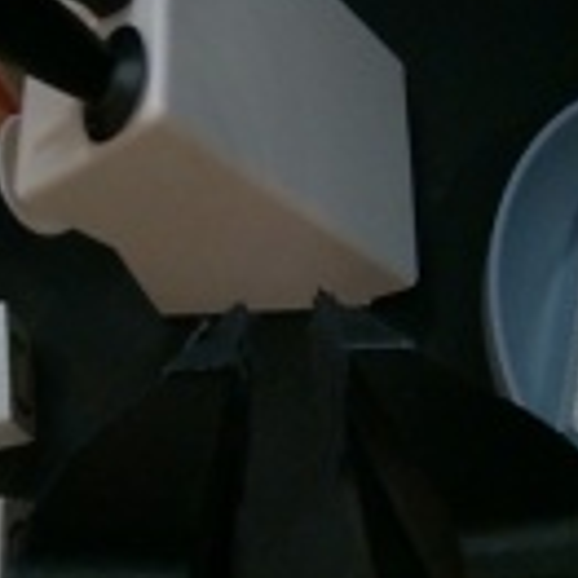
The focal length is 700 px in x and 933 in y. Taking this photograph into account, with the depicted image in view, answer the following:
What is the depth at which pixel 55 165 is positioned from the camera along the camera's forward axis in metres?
0.189

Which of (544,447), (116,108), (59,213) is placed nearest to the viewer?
(544,447)

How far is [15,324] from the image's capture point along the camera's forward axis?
0.276 m

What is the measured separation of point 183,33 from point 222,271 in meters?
0.085

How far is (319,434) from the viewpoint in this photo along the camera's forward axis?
27.9 centimetres

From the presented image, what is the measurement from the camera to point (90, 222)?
0.700ft

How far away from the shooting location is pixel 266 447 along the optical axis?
0.918 feet

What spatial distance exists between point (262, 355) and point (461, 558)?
215mm

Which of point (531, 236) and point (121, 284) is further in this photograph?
point (121, 284)

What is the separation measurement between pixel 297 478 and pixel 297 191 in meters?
0.101

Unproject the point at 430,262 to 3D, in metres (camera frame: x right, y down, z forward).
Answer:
(0.058, -0.008, 0.291)

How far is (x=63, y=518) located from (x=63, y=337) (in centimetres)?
23.2

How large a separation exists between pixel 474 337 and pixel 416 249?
0.036 meters

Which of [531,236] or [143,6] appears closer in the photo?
[143,6]

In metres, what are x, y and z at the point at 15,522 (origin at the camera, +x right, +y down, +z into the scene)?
(-0.103, 0.066, 0.255)

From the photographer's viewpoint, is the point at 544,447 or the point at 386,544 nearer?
the point at 544,447

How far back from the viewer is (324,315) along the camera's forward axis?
0.137 m

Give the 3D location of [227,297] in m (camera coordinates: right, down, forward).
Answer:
(-0.025, 0.003, 0.275)

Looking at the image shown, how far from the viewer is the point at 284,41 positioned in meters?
0.218

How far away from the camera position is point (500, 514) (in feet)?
0.252

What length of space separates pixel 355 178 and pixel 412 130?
7.3 centimetres

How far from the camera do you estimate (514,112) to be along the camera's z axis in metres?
0.302

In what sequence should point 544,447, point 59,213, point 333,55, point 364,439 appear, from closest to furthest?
point 544,447
point 364,439
point 59,213
point 333,55
